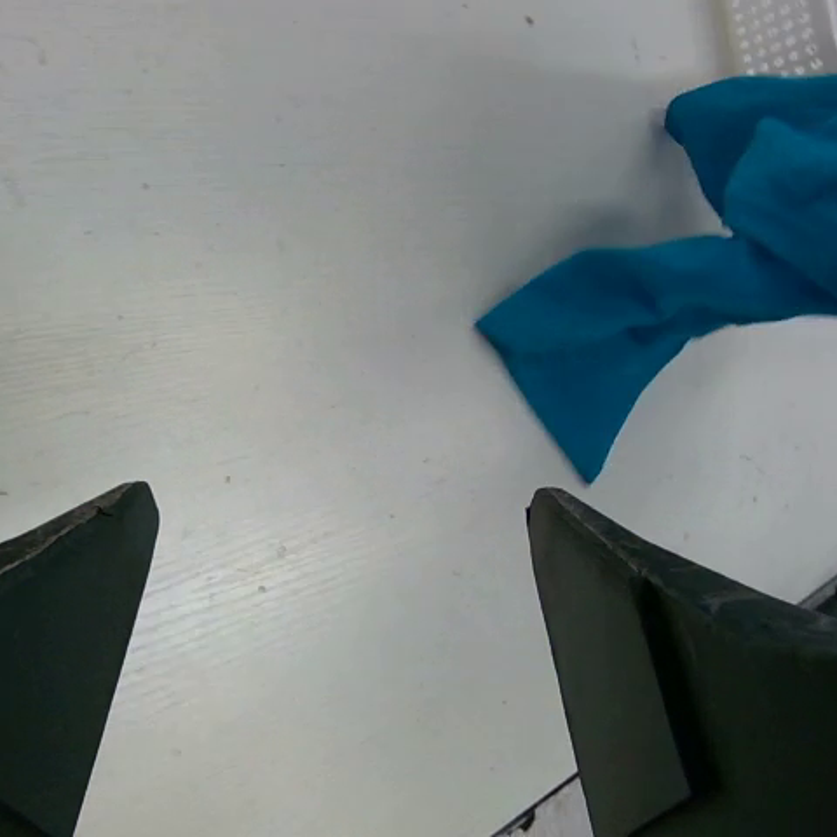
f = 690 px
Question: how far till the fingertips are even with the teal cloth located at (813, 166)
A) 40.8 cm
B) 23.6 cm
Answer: B) 23.6 cm

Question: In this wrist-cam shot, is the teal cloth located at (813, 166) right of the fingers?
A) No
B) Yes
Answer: B) Yes

